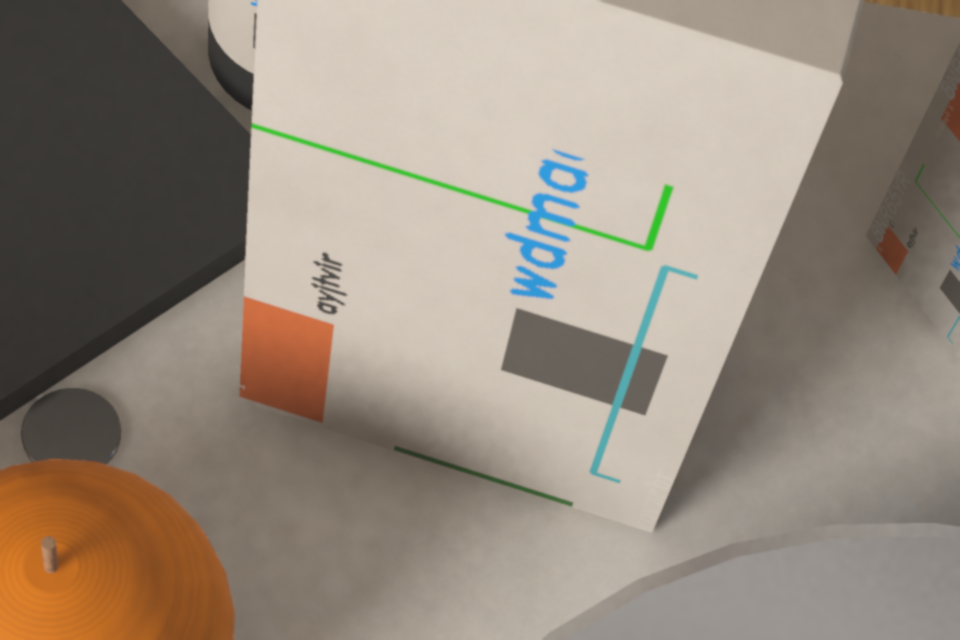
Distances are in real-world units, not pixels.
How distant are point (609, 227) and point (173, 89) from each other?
0.162 metres

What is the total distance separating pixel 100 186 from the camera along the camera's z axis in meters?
0.504

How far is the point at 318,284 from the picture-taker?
43.8cm

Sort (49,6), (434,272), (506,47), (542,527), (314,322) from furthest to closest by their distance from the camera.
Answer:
1. (49,6)
2. (542,527)
3. (314,322)
4. (434,272)
5. (506,47)

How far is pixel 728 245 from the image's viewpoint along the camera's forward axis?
15.28 inches

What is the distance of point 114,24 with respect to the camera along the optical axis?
527 millimetres

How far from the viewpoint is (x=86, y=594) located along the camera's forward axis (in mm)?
397

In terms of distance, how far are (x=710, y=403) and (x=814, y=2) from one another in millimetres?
167

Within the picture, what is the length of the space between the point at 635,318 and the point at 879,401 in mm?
114

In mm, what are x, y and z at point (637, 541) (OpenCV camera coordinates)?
(34, 48, 483)

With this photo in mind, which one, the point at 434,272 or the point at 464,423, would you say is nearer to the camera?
the point at 434,272

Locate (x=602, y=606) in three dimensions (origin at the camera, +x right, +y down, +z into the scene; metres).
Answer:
(0.023, 0.055, 0.425)

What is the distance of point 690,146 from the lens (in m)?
0.368

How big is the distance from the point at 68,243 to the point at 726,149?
0.608 ft

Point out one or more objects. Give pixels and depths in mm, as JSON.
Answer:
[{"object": "coin", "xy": [71, 427], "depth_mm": 479}]

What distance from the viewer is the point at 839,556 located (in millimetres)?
441

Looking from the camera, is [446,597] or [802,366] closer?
[446,597]

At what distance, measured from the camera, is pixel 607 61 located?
35.6 centimetres
